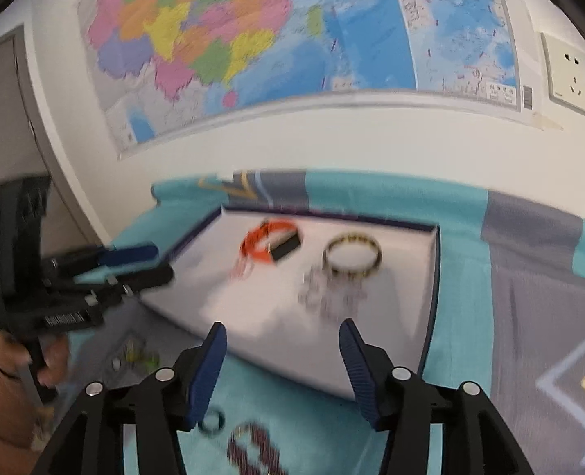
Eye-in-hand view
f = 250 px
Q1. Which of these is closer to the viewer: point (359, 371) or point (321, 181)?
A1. Of point (359, 371) and point (321, 181), the camera is closer to point (359, 371).

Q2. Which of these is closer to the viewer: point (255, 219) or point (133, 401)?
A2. Of point (255, 219) and point (133, 401), the camera is closer to point (133, 401).

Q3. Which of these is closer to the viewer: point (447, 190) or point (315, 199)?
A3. Of point (447, 190) and point (315, 199), the camera is closer to point (447, 190).

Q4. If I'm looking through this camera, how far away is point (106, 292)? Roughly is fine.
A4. From the look of it, point (106, 292) is 5in from the camera.

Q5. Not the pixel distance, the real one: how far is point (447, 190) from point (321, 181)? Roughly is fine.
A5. A string stretched from point (447, 190) to point (321, 181) would measure 7in.

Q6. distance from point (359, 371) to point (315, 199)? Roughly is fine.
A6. As the crow flies, point (359, 371) to point (315, 199) is 12in.

